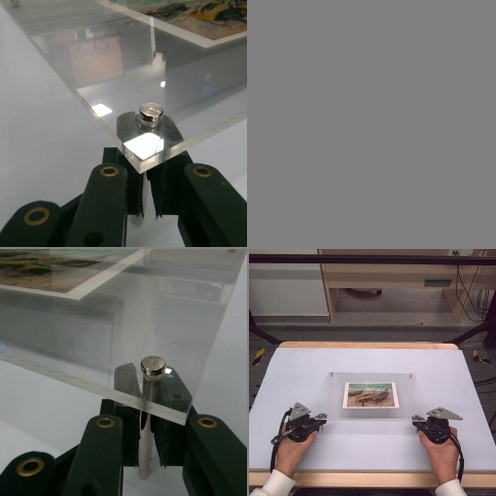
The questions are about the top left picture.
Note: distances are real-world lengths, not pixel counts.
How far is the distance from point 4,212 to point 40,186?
0.067ft

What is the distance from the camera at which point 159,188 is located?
0.079 m

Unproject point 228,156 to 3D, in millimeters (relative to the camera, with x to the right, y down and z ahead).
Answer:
(69, 22, 149)

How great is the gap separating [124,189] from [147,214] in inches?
2.11

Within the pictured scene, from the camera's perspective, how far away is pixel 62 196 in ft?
0.386

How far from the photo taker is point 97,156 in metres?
0.136

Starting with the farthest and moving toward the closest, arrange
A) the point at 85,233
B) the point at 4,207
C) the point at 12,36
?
the point at 12,36
the point at 4,207
the point at 85,233

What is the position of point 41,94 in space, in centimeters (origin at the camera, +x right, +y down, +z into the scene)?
(-5.9, -2.1, 16.0)

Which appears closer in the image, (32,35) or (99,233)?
(99,233)

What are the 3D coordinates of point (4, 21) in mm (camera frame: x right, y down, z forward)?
(-115, -99, 212)

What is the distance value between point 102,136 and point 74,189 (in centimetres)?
3.7

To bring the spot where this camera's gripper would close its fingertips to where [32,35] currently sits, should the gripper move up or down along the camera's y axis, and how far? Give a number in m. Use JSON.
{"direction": "up", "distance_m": 0.088}

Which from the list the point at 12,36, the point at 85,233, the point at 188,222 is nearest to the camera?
the point at 85,233

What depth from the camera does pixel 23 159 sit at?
5.03 inches

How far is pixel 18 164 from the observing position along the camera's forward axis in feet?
0.413

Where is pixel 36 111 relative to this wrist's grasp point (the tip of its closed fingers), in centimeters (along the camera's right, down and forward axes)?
(-6.6, -1.6, 3.7)

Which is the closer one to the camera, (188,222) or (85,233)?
(85,233)

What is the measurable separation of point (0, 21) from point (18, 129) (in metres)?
0.133

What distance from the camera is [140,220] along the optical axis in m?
0.114

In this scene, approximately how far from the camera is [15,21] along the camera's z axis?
0.213m

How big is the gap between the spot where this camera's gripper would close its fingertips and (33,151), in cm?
6.4

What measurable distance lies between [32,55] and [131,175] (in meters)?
0.152

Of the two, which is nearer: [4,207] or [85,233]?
[85,233]

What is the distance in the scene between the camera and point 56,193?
0.389 ft

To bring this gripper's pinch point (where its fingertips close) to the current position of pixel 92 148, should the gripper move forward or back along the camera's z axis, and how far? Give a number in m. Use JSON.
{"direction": "forward", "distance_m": 0.025}

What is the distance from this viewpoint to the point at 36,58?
0.184 m

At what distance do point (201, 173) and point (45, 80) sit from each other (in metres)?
0.138
